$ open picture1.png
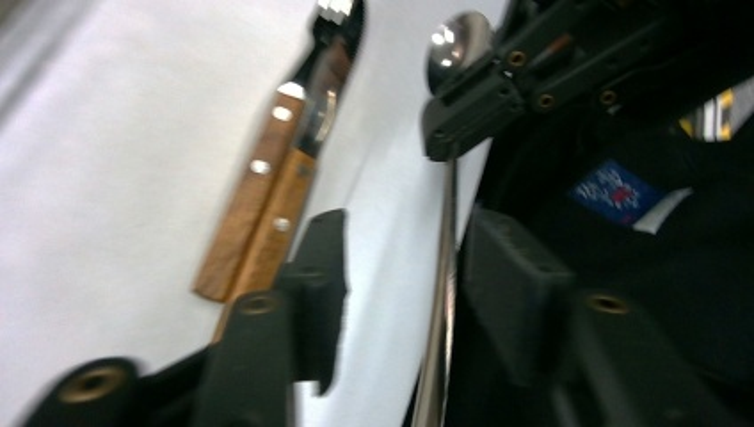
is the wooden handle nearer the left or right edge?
left
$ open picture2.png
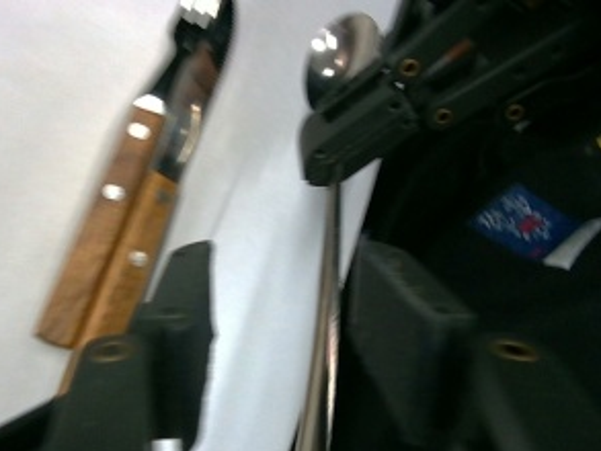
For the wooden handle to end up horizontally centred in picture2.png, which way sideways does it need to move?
right
